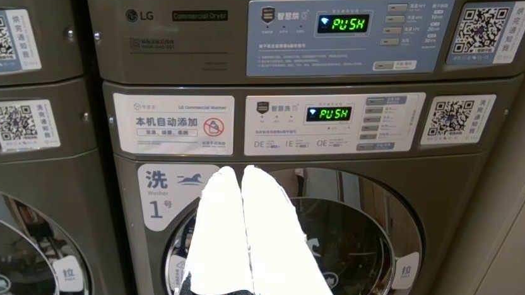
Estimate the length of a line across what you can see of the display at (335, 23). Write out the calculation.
Real span ≈ 6.7 cm
Edge pixels: (317, 23), (368, 23)
Span in pixels = 368 - 317 = 51 px
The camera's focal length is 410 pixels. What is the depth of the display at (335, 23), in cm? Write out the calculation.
Depth = focal length · real span / span in pixels = 410 · 6.7 / 51 = 53.9 cm
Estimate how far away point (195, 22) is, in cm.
54.6
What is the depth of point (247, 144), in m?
0.651
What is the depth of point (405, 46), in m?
0.564
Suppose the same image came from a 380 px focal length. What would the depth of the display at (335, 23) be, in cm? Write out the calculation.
Depth = focal length · real span / span in pixels = 380 · 6.7 / 51 = 49.9 cm
